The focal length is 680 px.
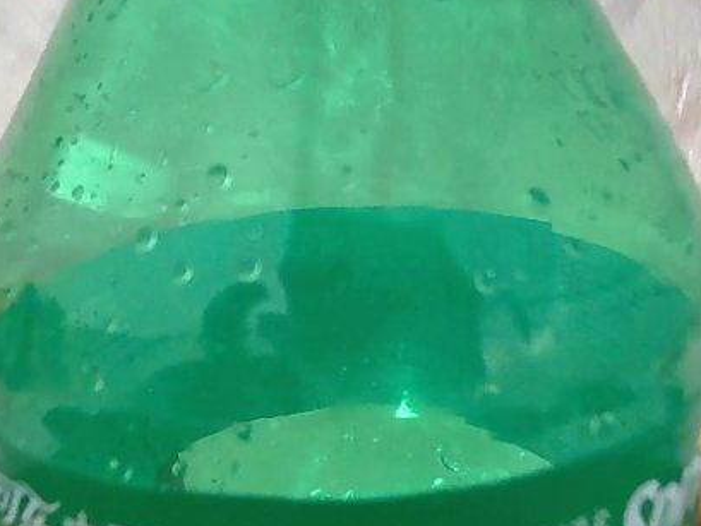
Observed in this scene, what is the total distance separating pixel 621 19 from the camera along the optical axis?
177 millimetres

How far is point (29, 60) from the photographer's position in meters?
0.20

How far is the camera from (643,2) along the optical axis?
0.575 feet

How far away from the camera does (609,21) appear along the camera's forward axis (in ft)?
0.57
